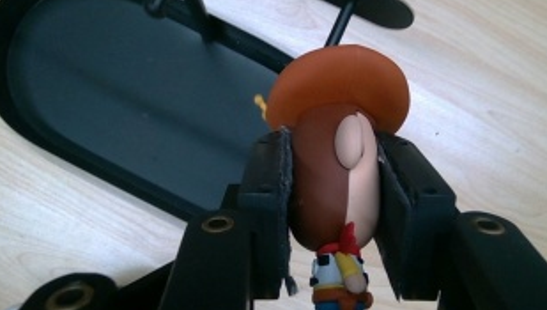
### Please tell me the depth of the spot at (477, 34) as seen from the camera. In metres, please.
0.337 metres

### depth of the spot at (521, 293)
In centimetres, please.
5.3 centimetres

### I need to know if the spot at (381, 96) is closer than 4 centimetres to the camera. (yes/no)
no

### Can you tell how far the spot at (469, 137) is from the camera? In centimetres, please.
33.2 centimetres

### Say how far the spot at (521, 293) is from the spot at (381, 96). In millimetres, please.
58 millimetres

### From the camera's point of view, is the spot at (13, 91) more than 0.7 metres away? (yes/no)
no

